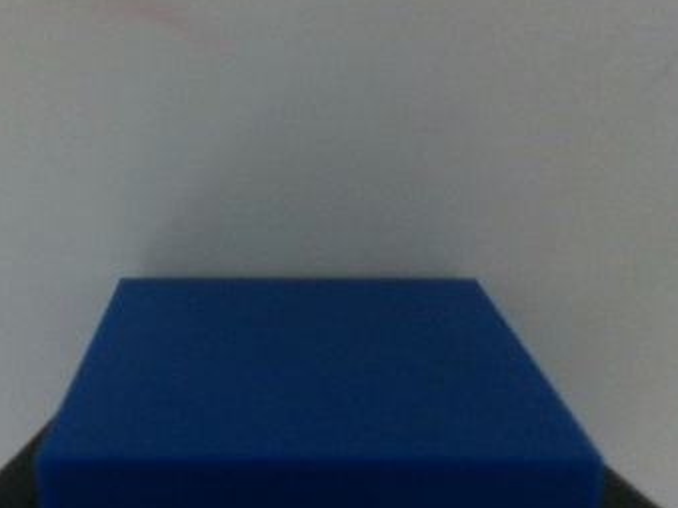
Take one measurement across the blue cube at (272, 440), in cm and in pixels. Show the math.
Actual size ≈ 5.2 cm
Opposite edges: (45, 440), (589, 440)
Apparent size = 589 − 45 = 544 px
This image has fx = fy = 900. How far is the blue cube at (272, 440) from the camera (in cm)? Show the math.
Depth = focal length × actual size ÷ apparent size = 900 × 5.2 ÷ 544 = 8.6 cm
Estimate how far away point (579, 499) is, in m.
0.08
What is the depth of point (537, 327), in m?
0.13
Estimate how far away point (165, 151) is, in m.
0.12
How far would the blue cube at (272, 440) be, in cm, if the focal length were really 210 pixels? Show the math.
Depth = focal length × actual size ÷ apparent size = 210 × 5.2 ÷ 544 = 2.0 cm
